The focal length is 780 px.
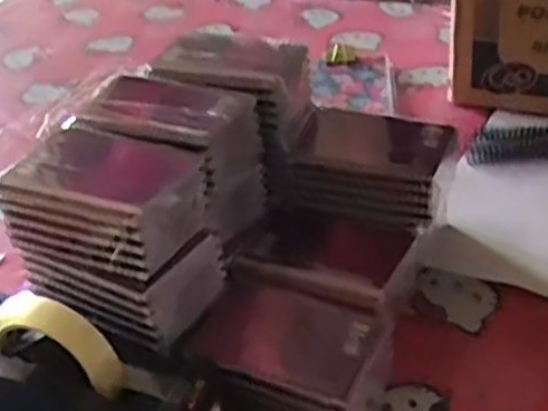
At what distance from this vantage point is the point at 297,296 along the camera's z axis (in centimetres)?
61.2

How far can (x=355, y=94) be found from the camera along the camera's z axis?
986 millimetres

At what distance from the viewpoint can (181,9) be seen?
1333 millimetres

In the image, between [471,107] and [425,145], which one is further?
[471,107]

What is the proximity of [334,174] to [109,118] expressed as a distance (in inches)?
7.61

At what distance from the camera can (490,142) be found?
85.6 cm

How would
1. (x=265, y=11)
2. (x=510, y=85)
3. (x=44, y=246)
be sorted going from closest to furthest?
(x=44, y=246)
(x=510, y=85)
(x=265, y=11)

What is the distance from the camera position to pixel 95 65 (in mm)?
1150

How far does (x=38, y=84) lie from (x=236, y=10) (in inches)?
14.41

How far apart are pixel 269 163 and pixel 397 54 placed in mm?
529

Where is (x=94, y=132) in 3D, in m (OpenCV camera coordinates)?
(-0.142, -0.058, 0.619)

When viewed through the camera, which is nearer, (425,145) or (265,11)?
(425,145)

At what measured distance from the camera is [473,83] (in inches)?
36.21

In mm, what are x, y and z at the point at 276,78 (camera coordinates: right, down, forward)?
(2, -110, 680)

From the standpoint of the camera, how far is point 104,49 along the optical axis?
1.205 m

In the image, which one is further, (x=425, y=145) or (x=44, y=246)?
(x=425, y=145)

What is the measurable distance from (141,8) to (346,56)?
46.8 centimetres

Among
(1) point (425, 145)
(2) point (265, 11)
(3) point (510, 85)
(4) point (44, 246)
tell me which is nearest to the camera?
(4) point (44, 246)

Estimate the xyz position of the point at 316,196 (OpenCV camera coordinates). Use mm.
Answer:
(37, -8, 682)

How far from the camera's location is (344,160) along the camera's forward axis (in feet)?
2.206

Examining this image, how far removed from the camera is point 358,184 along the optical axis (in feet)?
2.179

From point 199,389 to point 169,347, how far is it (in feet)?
0.221
